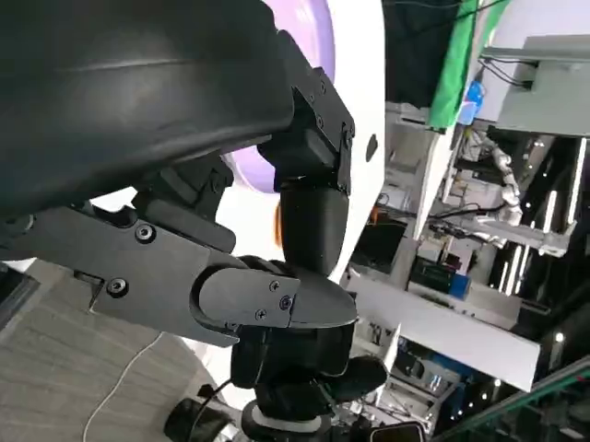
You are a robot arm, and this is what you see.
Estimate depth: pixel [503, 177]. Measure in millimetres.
approx. 2112 mm
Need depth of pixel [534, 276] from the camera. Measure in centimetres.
approx. 416.0 cm
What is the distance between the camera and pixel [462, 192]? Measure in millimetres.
approx. 3322 mm
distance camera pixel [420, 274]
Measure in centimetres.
approx. 447.4 cm
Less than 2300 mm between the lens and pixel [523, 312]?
no
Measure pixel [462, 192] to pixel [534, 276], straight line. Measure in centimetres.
approx. 173.4 cm
